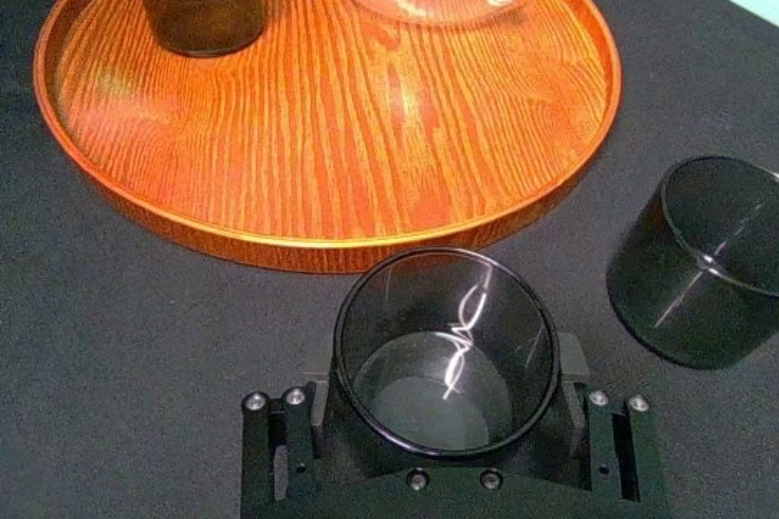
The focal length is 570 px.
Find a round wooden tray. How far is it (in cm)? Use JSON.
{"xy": [335, 117], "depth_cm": 30.3}
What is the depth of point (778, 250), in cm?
22.7
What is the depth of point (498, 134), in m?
0.302
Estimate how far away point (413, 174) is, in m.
0.279
